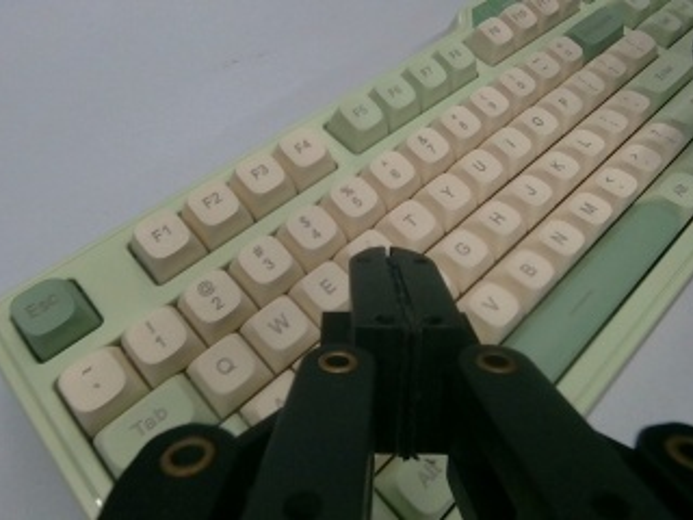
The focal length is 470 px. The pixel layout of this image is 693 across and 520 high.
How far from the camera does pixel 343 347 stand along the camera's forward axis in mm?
71

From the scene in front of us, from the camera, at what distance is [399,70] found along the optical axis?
7.79 inches

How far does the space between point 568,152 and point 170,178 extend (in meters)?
0.17

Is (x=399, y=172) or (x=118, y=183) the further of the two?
(x=118, y=183)

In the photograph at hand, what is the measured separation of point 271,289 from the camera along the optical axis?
0.468 ft

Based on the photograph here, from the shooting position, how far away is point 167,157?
0.21 meters

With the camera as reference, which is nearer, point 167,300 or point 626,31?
point 167,300

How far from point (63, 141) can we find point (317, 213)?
0.14 metres

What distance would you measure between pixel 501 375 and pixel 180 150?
0.633 ft

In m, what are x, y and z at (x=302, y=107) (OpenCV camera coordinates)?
(-0.022, -0.077, 0.237)

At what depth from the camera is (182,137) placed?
8.75 inches

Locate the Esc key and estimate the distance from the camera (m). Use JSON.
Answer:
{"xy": [50, 317], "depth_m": 0.128}

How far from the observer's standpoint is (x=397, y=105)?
0.602 ft

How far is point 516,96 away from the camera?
19.4 centimetres

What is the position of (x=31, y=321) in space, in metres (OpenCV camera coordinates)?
(-0.086, 0.017, 0.126)

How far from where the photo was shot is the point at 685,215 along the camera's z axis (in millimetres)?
171

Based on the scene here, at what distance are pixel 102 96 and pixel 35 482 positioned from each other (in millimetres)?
183

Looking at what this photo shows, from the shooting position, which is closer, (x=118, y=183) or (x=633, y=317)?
(x=633, y=317)
